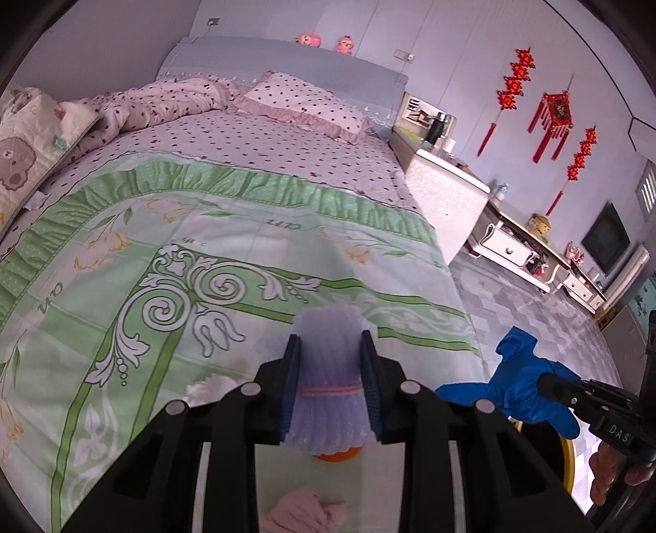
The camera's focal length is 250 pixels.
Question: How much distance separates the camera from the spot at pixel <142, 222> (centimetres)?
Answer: 36.7 centimetres.

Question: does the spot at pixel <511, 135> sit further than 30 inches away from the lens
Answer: Yes.

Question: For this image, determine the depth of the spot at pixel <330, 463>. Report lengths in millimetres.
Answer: 207 millimetres.

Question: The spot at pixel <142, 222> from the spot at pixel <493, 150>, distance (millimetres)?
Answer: 2621 millimetres.

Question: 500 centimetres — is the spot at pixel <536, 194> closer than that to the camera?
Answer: Yes.

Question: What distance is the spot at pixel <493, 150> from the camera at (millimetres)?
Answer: 1769 millimetres.

